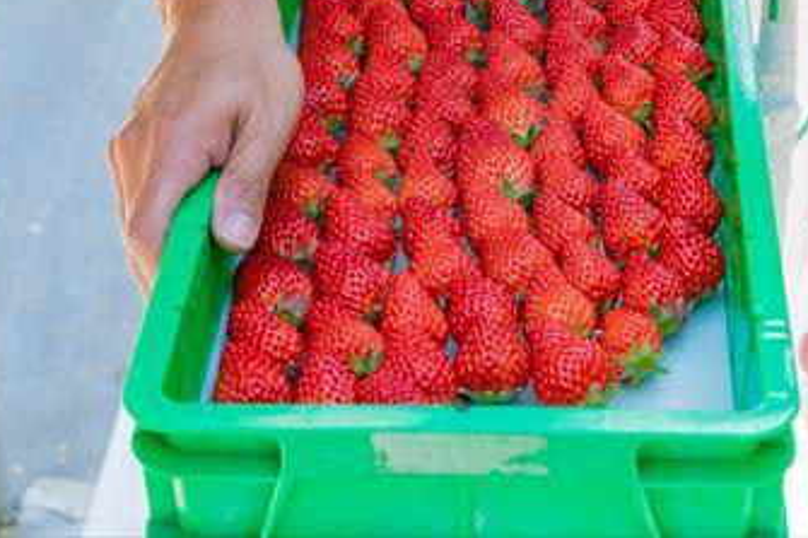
Operator: Estimate how far the green plastic crate at pixel 486,440 lies from the strawberry at pixel 570,367 in the physical scene. (in centimeters) Number only.
Robot: 14
Operator: For the surface at 449,124 and the green plastic crate, whose distance to the camera is larger?
Robot: surface at 449,124
Operator: How much is the distance from the surface at 536,165 to the surface at 449,124 in centimeters? Number only.
Robot: 7
